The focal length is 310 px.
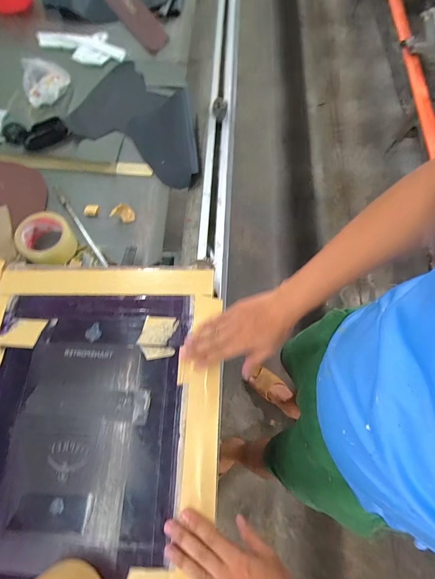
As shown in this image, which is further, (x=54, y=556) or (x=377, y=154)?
(x=377, y=154)

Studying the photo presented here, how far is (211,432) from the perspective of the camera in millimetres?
460

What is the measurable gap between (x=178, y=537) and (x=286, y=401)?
853 mm

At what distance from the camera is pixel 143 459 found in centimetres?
44.6

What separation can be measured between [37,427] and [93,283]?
240mm

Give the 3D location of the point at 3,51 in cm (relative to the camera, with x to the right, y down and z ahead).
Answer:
(-61.0, -67.9, 88.2)

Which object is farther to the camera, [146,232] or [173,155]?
[173,155]

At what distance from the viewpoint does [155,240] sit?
0.667m

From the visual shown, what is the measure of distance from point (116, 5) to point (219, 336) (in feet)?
3.496

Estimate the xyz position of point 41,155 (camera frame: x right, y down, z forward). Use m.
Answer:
(-0.391, -0.298, 0.687)

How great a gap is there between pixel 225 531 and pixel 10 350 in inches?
38.80

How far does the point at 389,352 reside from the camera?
0.284m

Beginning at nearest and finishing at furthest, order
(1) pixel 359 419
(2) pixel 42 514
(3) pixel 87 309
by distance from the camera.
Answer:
(1) pixel 359 419
(2) pixel 42 514
(3) pixel 87 309

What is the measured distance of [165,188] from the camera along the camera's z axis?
704 mm

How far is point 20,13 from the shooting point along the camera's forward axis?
85.0 centimetres

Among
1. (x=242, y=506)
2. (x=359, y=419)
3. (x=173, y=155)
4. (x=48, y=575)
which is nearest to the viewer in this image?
(x=359, y=419)

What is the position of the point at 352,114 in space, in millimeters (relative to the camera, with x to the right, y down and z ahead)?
(737, -961, 1696)

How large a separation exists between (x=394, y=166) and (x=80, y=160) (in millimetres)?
1607

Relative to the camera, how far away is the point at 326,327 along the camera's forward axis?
1.759 ft

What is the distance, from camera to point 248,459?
3.084 ft

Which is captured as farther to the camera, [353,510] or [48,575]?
[353,510]

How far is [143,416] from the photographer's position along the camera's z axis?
1.527 ft

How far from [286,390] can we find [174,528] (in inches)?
34.51
